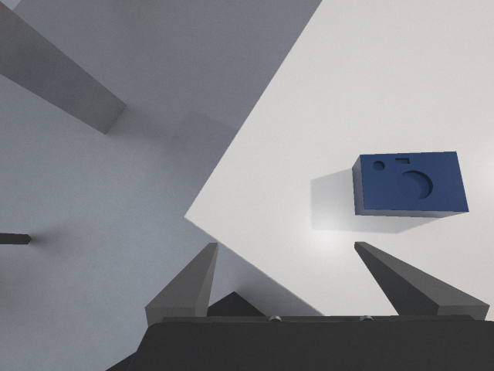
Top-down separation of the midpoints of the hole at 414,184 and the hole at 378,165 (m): 0.042
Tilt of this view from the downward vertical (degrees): 22
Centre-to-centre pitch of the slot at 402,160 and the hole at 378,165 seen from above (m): 0.026
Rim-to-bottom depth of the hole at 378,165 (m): 0.008
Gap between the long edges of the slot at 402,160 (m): 0.007
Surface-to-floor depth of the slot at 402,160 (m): 0.005
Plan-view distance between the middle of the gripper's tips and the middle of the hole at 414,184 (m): 0.156
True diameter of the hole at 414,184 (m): 0.035
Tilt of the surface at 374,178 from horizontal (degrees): 0
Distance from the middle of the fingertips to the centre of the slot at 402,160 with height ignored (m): 0.165
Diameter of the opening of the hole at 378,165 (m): 0.013
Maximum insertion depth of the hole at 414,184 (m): 0.008
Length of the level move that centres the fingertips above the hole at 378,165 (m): 0.143
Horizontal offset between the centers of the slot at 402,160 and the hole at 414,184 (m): 0.031
